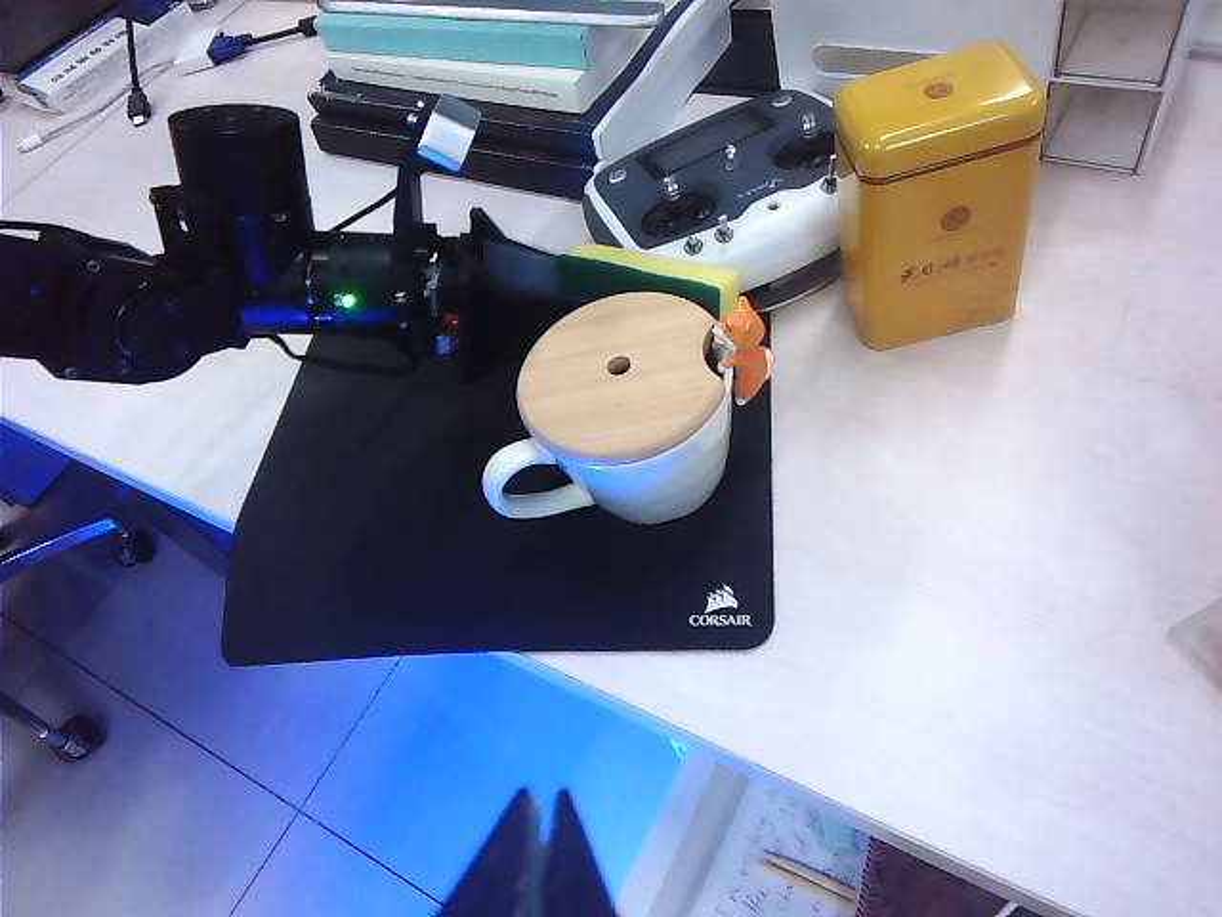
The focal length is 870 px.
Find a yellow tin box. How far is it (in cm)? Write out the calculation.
Position in the image: (940, 190)
Endpoints: (938, 53), (947, 332)
Span in the image = √((947 - 938)² + (332 - 53)²) = 279 px
Actual span ≈ 14.3 cm
Distance = focal length × actual span / span in the image = 870 × 14.3 / 279 = 44.6 cm
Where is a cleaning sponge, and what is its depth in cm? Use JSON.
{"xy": [650, 281], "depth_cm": 45.9}
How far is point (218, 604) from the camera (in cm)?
147.2
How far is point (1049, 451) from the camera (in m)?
0.428
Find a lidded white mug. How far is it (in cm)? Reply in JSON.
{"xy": [615, 430], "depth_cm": 39.1}
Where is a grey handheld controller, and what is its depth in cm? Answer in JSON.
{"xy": [736, 190], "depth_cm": 51.0}
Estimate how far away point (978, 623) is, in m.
0.388
